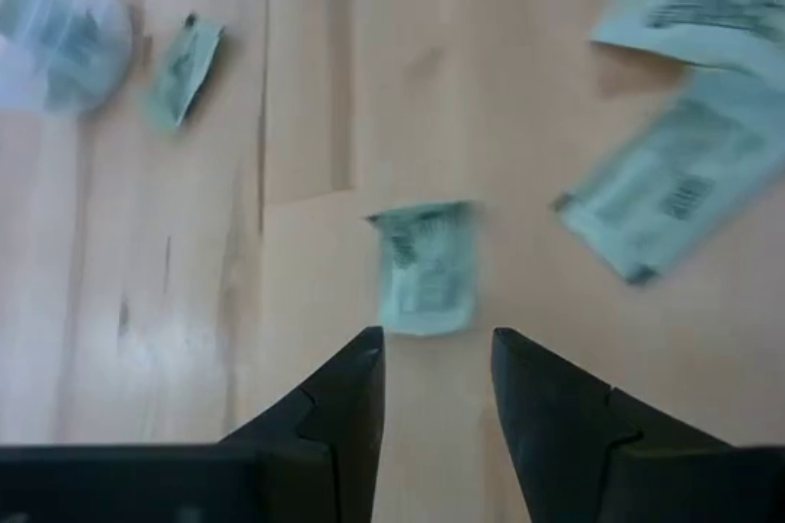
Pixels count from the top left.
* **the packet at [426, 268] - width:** 33 mm.
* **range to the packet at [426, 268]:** 157 mm.
